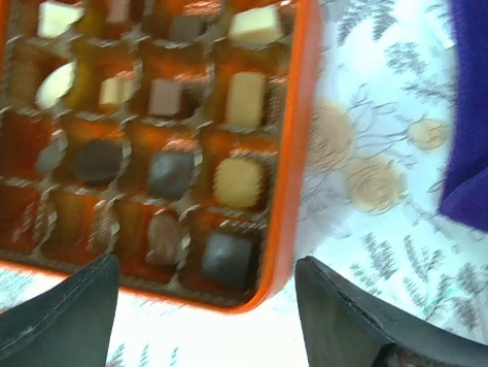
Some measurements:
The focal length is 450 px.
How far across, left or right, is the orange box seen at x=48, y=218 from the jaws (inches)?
My estimate is 3.6 inches left.
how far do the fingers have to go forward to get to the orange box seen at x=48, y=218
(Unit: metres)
The orange box seen at x=48, y=218: 0.078 metres.
